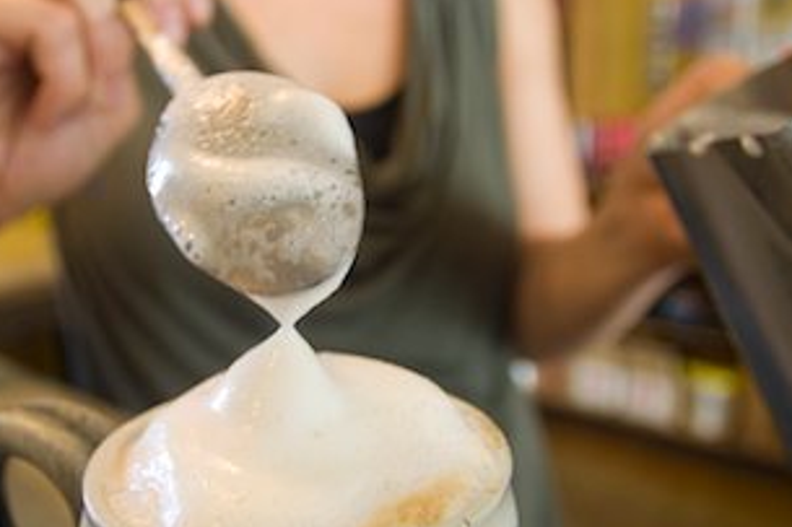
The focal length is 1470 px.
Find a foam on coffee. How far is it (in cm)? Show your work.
Location: (302, 458)
Edge pixels: (120, 473), (494, 442)
Size in pixels = √((494 − 120)² + (473 − 442)²) = 375 px
True size ≈ 8.0 cm
Distance from the camera = focal length × true size ÷ size in pixels = 1470 × 8.0 ÷ 375 = 31.4 cm
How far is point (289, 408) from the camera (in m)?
0.319
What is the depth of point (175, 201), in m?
0.342
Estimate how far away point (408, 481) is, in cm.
30.9
